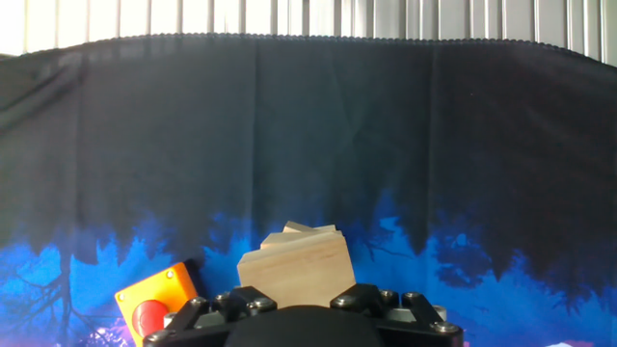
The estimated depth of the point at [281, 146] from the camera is 0.538 meters.
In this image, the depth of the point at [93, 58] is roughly 0.549 meters.
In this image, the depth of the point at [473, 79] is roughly 0.533 meters.
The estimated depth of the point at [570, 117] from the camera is 0.527 meters.
